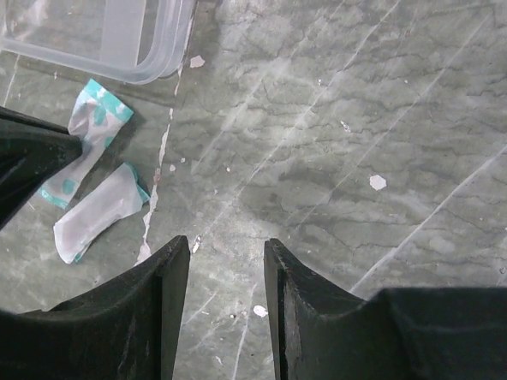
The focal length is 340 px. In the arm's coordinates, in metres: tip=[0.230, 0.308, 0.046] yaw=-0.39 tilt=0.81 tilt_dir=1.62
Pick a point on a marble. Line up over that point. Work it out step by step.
Marble: pixel (313, 97)
Going straight down, the gripper lands at: (260, 224)
Gap right in the image ≈ 0.026 m
Gap up in the image ≈ 0.065 m
Image right, in the arm's axes = (cos(yaw), sin(yaw)) = (cos(-0.39), sin(-0.39)) = (0.925, -0.380)
Image up, in the arm's axes = (-sin(yaw), cos(yaw)) = (0.380, 0.925)
Move = gap right × image right + gap up × image up = 0.026 × (0.925, -0.380) + 0.065 × (0.380, 0.925) = (0.049, 0.050) m
New position = tip + move = (0.230, 0.308) + (0.049, 0.050) = (0.279, 0.358) m
Length of the move = √(0.049² + 0.050²) = 0.070 m
Lined up before the move (within 0.02 m)? 0.070 ≥ 0.02, so no
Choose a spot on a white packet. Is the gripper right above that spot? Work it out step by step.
White packet: pixel (117, 197)
Going straight down, the gripper lands at: (260, 224)
Gap right in the image ≈ -0.089 m
Gap up in the image ≈ 0.011 m
Image right, in the arm's axes = (cos(yaw), sin(yaw)) = (cos(-0.39), sin(-0.39)) = (0.925, -0.380)
Image up, in the arm's axes = (-sin(yaw), cos(yaw)) = (0.380, 0.925)
Move = gap right × image right + gap up × image up = -0.089 × (0.925, -0.380) + 0.011 × (0.380, 0.925) = (-0.078, 0.044) m
New position = tip + move = (0.230, 0.308) + (-0.078, 0.044) = (0.152, 0.352) m
Length of the move = √((-0.078)² + 0.044²) = 0.090 m
Lined up (within 0.02 m)? 0.090 ≥ 0.02, so no
